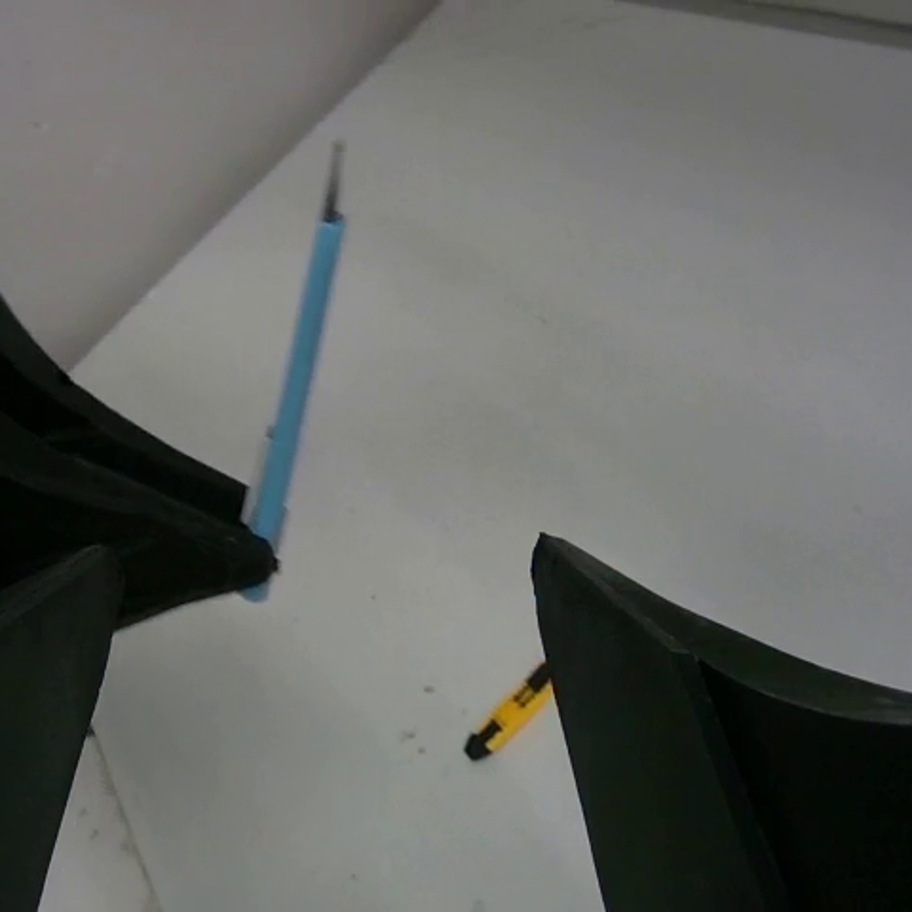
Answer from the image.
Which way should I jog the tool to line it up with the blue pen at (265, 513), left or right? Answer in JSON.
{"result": "left"}
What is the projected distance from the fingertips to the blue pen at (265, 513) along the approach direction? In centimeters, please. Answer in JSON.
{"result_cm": 4.9}
